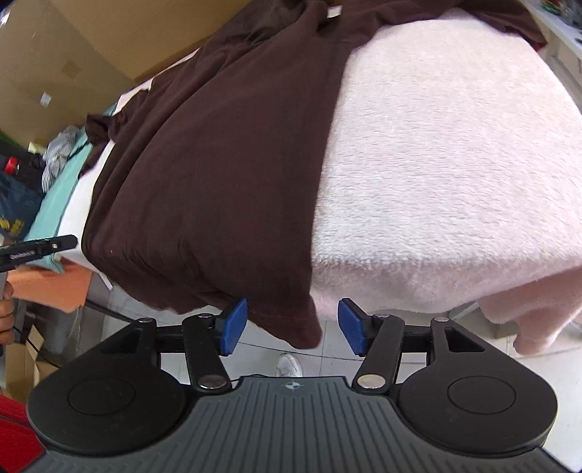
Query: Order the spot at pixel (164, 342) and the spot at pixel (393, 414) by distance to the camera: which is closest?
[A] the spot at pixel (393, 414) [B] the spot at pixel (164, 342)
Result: A
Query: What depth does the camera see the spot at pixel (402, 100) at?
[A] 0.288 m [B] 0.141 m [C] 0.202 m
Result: C
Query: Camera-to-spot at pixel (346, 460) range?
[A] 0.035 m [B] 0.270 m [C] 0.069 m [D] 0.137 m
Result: A
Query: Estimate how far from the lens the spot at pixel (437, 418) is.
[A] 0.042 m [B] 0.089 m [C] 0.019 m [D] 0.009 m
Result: A
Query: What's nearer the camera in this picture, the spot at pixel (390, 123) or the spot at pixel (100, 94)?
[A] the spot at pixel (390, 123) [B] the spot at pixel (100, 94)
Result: A
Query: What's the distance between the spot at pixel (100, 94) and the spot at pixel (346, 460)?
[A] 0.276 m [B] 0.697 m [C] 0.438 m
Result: B
